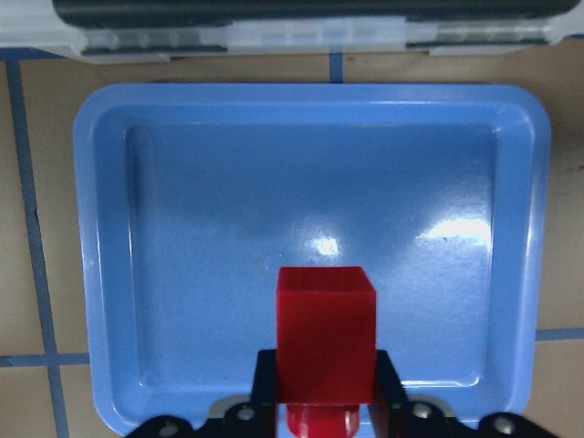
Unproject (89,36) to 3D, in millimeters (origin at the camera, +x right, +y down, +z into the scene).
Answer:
(-74, -66, 151)

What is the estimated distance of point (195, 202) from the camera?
1.067 ft

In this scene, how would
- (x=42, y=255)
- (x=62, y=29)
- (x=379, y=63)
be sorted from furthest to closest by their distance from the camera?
(x=42, y=255) → (x=379, y=63) → (x=62, y=29)

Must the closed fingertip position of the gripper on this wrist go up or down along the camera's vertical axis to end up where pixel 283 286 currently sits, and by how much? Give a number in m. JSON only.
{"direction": "up", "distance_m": 0.036}

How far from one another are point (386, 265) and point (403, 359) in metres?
0.08

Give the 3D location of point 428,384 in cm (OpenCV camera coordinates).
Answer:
(11.0, 13.8, 35.0)

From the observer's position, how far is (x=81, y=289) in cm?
33.7

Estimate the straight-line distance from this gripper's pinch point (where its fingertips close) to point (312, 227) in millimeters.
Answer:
177

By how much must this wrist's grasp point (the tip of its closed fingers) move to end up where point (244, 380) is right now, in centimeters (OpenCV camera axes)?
(-5.4, 7.5, 18.6)

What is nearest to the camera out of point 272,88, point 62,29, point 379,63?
point 62,29

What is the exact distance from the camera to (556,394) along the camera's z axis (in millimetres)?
354

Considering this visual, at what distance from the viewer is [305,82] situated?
12.26 inches

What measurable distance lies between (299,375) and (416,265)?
0.22 metres

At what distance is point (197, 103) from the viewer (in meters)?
0.28

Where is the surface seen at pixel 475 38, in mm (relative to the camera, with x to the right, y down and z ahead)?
(69, -69, 160)

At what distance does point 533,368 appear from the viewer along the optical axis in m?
0.35

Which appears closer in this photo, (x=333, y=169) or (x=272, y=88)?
(x=272, y=88)

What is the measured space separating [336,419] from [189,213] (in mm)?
221

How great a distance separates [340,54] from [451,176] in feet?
0.41

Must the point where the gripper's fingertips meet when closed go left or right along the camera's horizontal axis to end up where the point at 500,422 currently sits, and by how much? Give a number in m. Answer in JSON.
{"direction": "right", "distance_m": 0.039}

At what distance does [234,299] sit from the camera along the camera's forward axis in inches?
13.26

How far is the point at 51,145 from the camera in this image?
1.041ft

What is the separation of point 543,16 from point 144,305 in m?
0.31

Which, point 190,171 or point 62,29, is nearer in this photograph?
point 62,29

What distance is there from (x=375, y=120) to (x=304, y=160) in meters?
0.06

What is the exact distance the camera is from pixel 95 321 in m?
0.31

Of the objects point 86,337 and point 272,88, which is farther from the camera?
point 86,337
